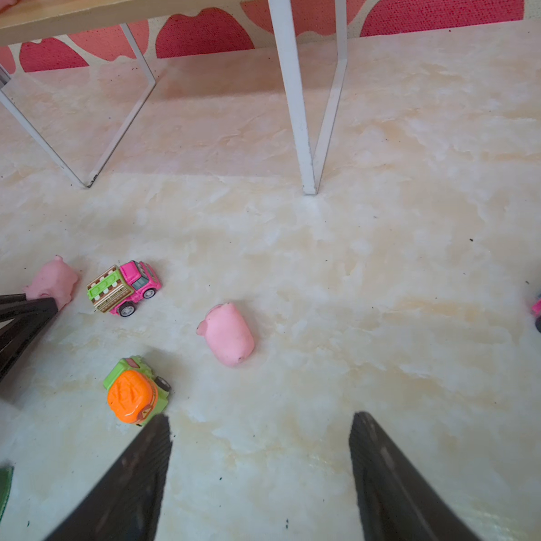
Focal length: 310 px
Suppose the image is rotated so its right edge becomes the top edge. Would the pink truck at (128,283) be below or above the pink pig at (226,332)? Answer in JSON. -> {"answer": "below"}
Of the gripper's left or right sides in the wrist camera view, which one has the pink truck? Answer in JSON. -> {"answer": "left"}
